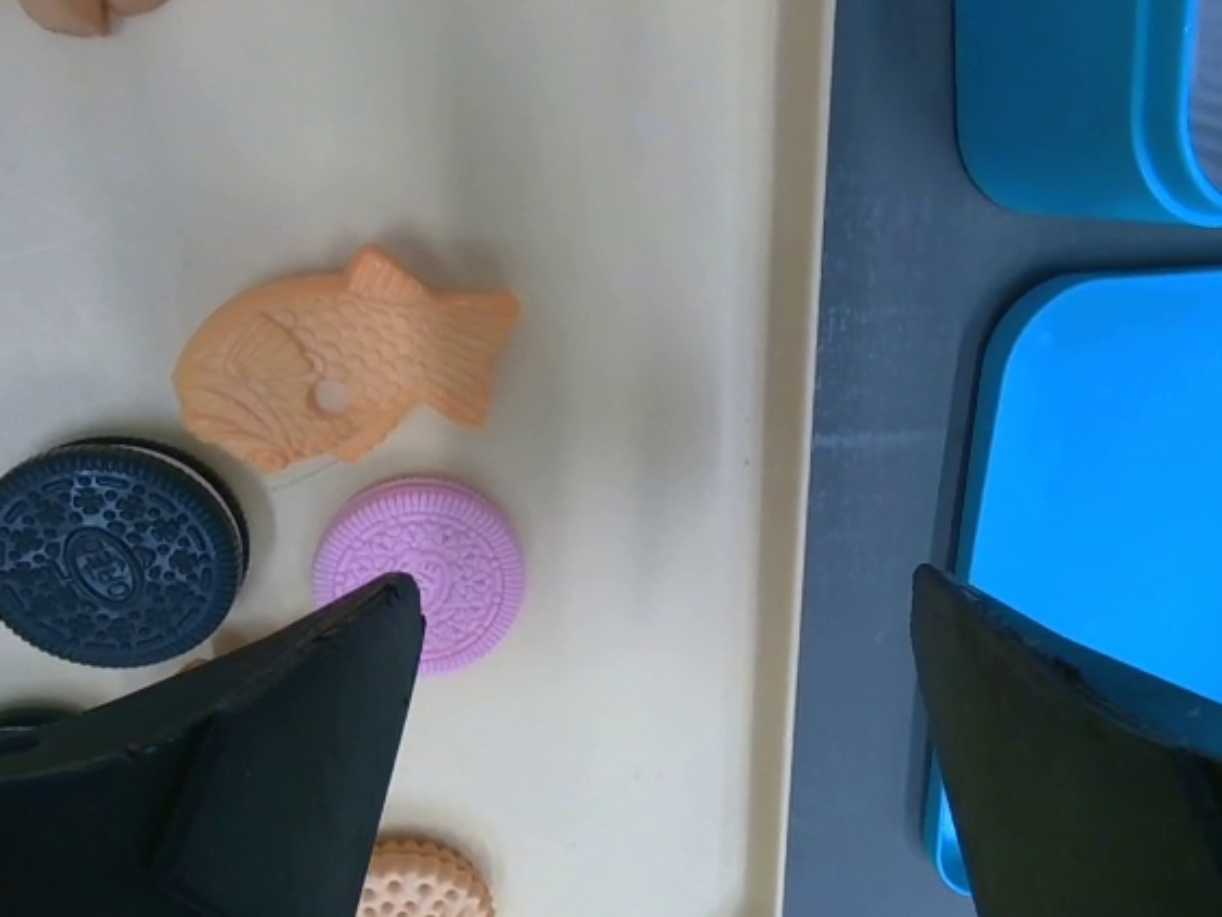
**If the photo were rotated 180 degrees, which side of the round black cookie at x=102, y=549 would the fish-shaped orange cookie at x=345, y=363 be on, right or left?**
Left

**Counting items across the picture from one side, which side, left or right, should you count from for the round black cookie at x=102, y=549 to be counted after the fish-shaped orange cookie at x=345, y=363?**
Right

